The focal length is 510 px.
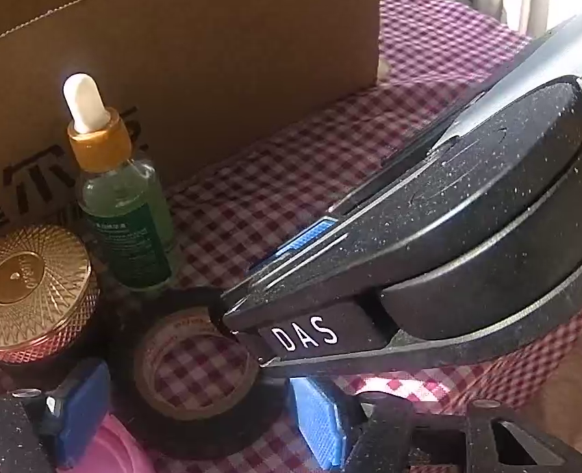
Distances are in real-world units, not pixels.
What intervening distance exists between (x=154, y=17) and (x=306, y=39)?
8.0 cm

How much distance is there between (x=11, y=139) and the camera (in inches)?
6.42

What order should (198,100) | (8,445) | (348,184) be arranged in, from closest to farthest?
(8,445) < (198,100) < (348,184)

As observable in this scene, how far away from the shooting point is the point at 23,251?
168mm

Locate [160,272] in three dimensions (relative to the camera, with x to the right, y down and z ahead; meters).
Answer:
(-0.048, 0.013, 0.188)

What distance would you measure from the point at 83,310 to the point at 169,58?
0.10 metres

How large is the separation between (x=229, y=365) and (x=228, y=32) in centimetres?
13.0

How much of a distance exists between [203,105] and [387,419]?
0.16 m

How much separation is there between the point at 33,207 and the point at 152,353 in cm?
7.6

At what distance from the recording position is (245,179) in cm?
24.2

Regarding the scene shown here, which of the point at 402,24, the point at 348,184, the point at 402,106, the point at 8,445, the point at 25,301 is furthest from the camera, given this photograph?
the point at 402,24

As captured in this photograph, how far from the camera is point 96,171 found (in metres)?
0.15

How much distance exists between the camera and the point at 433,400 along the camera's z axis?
16.3 centimetres

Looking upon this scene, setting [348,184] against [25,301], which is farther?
[348,184]

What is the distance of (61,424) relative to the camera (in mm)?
89

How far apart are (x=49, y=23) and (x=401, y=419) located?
15.5 cm

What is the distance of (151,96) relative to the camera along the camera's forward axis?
0.631 feet

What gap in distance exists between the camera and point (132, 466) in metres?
0.14

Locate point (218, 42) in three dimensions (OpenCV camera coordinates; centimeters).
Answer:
(-2.7, -7.9, 19.6)

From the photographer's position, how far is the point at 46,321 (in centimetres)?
15.1

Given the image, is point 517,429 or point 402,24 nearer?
point 517,429

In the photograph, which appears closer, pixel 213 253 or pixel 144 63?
pixel 144 63

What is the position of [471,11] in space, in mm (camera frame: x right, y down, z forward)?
(149, -175, 364)
